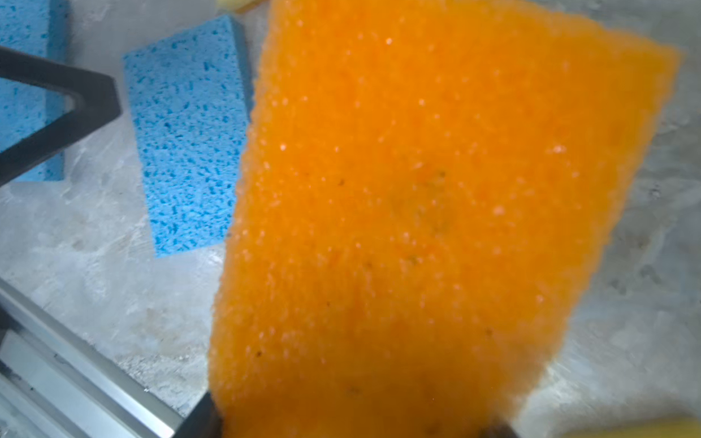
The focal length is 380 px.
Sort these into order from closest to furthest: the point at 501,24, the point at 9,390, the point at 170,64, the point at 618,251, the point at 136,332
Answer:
the point at 501,24 < the point at 618,251 < the point at 170,64 < the point at 136,332 < the point at 9,390

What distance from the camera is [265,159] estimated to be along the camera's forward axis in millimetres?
67

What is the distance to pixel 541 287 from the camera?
69 millimetres

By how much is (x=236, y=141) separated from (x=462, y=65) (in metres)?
0.176

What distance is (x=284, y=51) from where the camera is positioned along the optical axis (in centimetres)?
6.4

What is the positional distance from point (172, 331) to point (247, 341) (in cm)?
19.9

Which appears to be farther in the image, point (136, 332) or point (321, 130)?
point (136, 332)

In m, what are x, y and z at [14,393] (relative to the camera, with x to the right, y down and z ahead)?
(-0.235, 0.112, 0.273)

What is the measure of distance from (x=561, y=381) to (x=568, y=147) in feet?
0.581

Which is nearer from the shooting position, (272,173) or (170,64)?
(272,173)

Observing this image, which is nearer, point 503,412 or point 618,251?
point 503,412

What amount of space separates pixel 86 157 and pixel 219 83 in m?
0.115

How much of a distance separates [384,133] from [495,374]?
0.046m

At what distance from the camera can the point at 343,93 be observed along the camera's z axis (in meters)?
0.063

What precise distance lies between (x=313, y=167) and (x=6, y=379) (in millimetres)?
335

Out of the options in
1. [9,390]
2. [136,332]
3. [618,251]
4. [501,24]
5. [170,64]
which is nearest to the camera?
[501,24]

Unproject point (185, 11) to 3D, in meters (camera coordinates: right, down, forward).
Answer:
(-0.107, -0.126, 0.231)

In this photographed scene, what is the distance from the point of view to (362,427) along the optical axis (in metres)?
0.076

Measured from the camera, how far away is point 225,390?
77 millimetres

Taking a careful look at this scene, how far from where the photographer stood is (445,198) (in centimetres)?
6.6

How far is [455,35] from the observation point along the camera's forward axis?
2.34 inches

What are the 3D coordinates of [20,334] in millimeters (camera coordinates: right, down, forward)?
(-232, 75, 271)

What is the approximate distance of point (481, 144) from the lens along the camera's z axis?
6.4 centimetres
